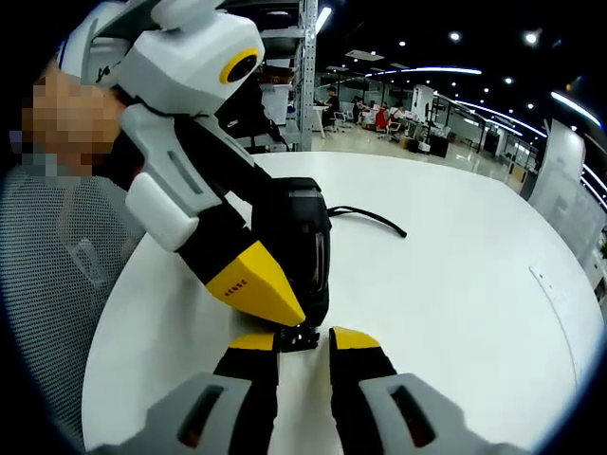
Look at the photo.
> Estimate how far from the lens the hook seen at x=299, y=337 is.
roughly 4.6 inches
> Give me the direct distance from point x=334, y=170 to the hook seen at x=299, y=337.
roughly 12.8 inches
> Which of these is closer to the viewer: point x=174, y=284 or point x=283, y=121?
point x=174, y=284
> Please determine how far apart point x=266, y=81 and point x=283, y=121 are.
roughly 11.1 inches
> Please report the distance between the lens and point x=334, y=170.
roughly 14.7 inches
> how far past point x=180, y=187 is point x=211, y=351, depth-wise
roughly 1.9 inches
